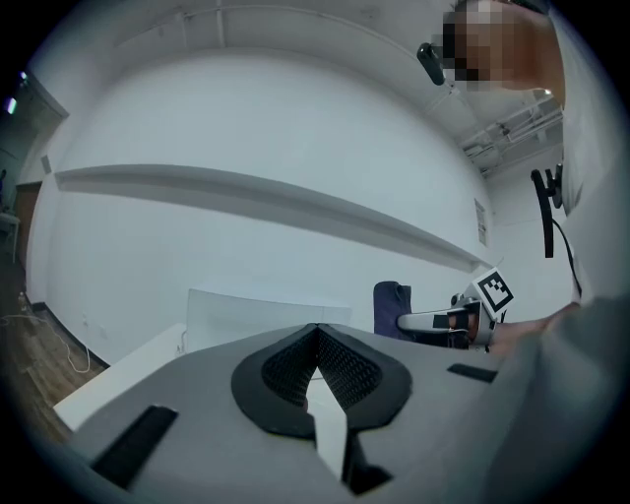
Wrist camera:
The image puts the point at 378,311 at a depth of 22.2 centimeters.
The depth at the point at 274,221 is 79.0 centimeters.
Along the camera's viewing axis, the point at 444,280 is 117.6 centimeters out.
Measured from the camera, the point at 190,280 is 63.8 centimeters away.
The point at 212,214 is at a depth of 70.1 centimeters.
